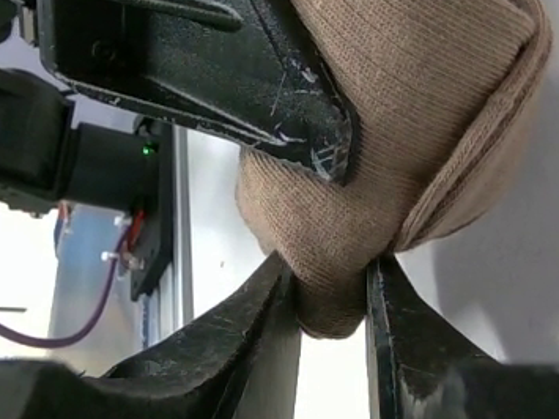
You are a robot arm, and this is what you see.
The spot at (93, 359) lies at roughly 62.5 centimeters from the camera.
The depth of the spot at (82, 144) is 47.0 centimeters.
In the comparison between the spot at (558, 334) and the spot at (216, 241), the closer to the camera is the spot at (558, 334).
